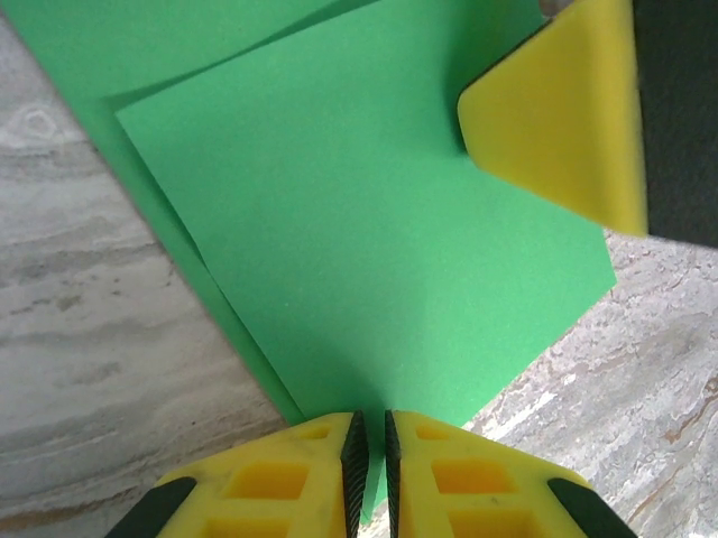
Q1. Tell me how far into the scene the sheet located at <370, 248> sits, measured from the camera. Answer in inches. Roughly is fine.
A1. 3 in.

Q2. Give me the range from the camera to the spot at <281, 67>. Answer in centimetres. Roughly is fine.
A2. 7 cm.

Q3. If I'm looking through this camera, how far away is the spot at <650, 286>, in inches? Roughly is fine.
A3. 5 in.

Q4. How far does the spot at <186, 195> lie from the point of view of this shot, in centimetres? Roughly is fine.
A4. 7 cm.

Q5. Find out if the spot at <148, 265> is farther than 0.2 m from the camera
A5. No.

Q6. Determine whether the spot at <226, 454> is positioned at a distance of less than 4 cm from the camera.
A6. No.

